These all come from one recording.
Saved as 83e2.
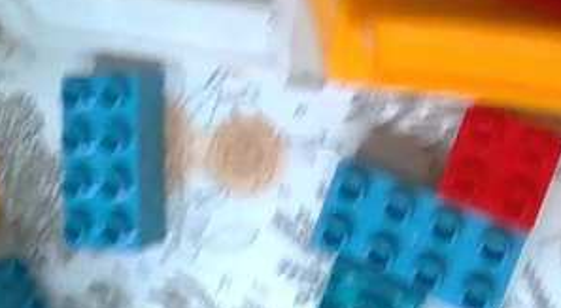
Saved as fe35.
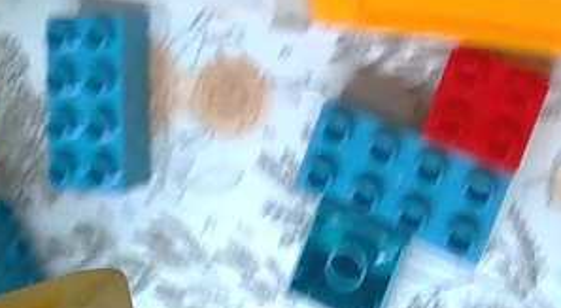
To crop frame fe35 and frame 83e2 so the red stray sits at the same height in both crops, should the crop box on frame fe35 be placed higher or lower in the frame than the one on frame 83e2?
Higher

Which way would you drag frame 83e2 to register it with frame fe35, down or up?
Up

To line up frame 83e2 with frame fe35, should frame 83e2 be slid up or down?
Up

